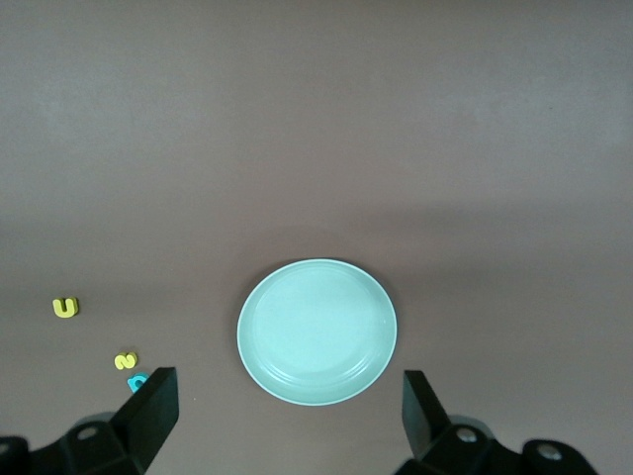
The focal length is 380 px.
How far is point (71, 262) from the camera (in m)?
0.457
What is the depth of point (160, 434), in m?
0.134
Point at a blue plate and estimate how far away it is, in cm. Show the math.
Pixel: (317, 329)
Edge pixels: (237, 332), (396, 332)
Size in pixels = 396 - 237 = 159 px
Real size: about 19.7 cm
Distance from the camera = focal length * real size / size in pixels = 380 * 19.7 / 159 = 47.1 cm
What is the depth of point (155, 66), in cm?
41.6
